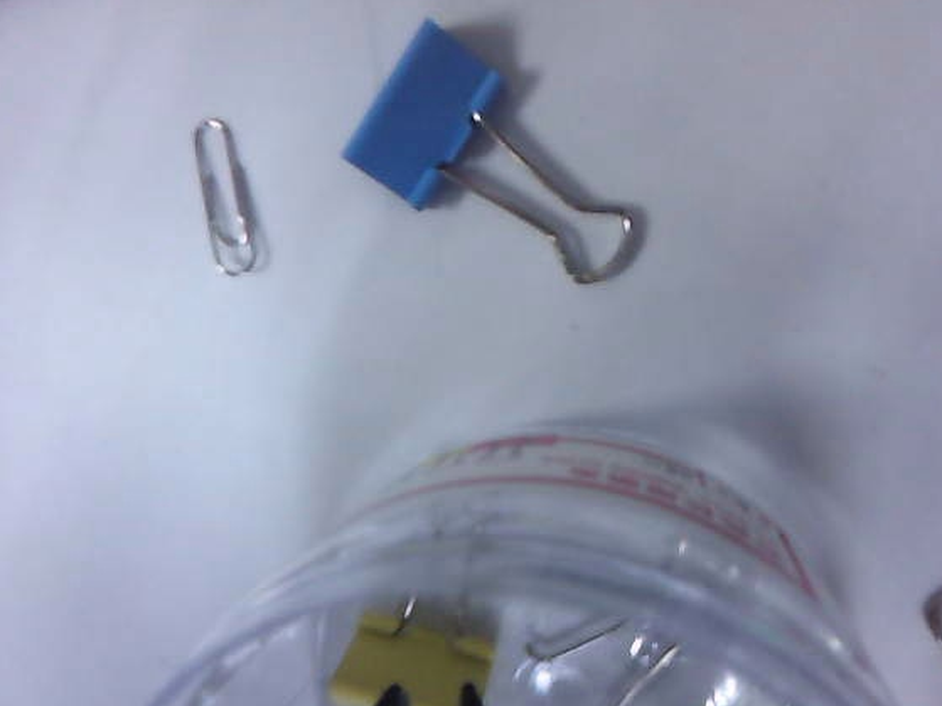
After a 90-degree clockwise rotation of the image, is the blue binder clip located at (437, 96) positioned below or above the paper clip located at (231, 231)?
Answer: Below.
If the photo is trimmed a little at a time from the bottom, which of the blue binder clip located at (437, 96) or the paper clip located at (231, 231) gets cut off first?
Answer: The paper clip.
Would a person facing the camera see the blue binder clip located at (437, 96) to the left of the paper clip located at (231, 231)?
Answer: Yes.
